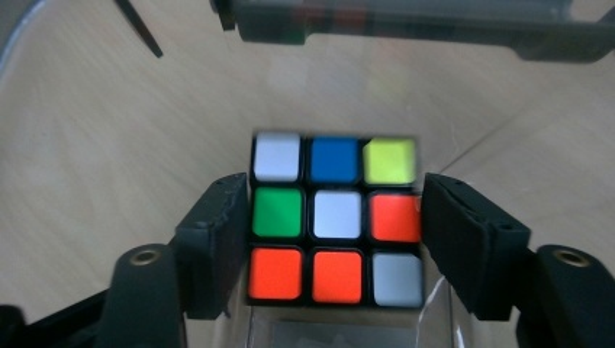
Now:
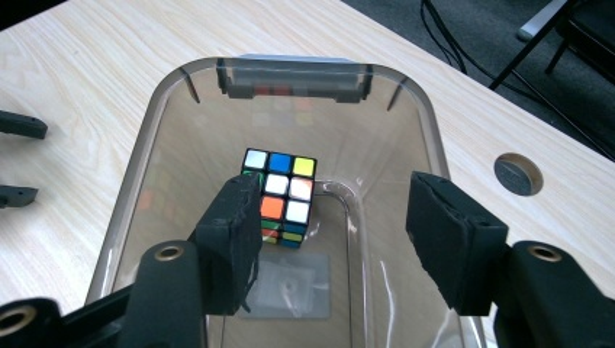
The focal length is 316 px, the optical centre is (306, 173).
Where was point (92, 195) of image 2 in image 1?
[23, 205]
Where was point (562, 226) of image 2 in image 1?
out of view
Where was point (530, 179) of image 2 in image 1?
out of view
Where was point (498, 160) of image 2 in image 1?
out of view
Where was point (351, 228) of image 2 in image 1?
hidden
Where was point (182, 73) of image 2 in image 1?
out of view
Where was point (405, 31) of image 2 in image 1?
out of view
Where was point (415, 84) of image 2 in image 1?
out of view
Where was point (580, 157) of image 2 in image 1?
out of view
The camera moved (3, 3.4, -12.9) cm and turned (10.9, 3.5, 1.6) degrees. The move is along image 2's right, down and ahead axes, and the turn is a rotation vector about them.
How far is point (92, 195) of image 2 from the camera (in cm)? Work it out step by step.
Same point in image 1: (23, 205)
Lens distortion: small
With the camera's turn undone = (23, 205) rotated by (-10.9, -3.5, -1.6) degrees = (-25, 281)
Parallax in x = -25 − 92 = -117 px
Pixels from centre = -25 − 306 = -331 px
Depth = (focal length × move right − pixels from centre × move ahead) / parallax = (316 × 3 − (-331) × (-12.9)) / (-117) = (948 − 4269.9) / (-117) = -3321.9 / (-117) = 28.4 cm
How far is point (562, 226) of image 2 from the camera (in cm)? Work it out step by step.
Same point in image 1: out of view, so can't triangulate
Depth by eye ≈ 29.6 cm
